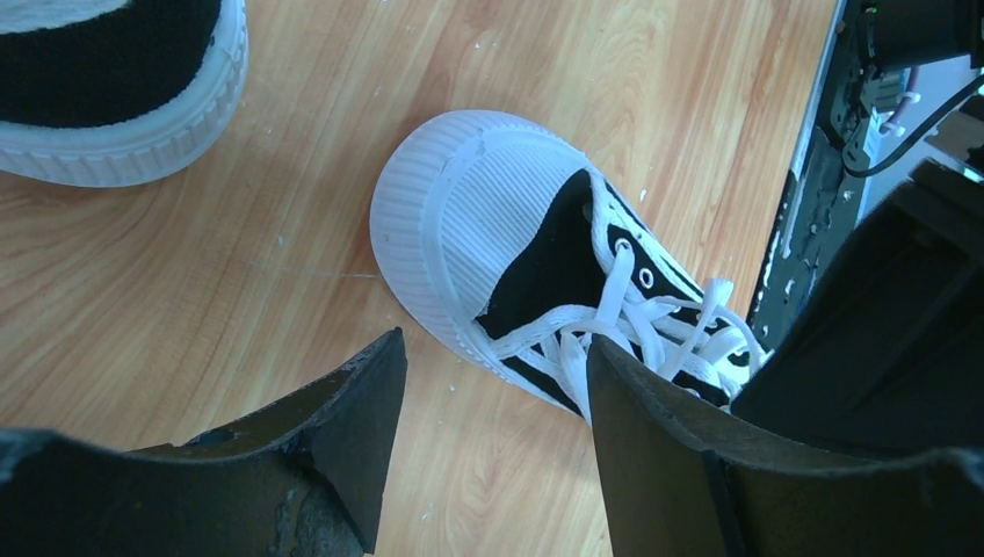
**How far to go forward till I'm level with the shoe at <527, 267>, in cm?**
3.6cm.

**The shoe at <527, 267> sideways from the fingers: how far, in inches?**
Right 0.4in.

